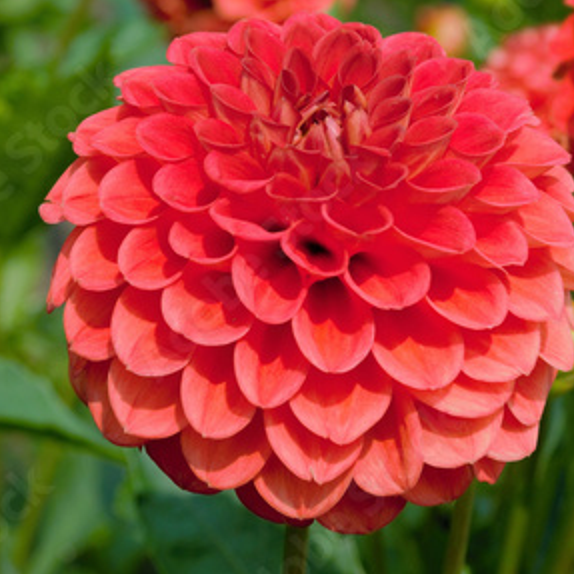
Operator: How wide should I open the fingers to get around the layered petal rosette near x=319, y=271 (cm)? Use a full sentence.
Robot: Width-wise, the layered petal rosette near x=319, y=271 comes in at 9.4 centimetres.
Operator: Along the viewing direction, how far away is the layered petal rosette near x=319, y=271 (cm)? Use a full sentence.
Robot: The layered petal rosette near x=319, y=271 sits 27.0 centimetres from the camera.
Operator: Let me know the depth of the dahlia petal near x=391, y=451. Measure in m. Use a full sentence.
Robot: Measured from the camera, the dahlia petal near x=391, y=451 is 0.270 metres away.
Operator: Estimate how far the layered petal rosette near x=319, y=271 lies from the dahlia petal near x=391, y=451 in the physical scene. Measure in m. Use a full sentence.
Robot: Measured point to point, the dahlia petal near x=391, y=451 and the layered petal rosette near x=319, y=271 are 0.033 metres apart.
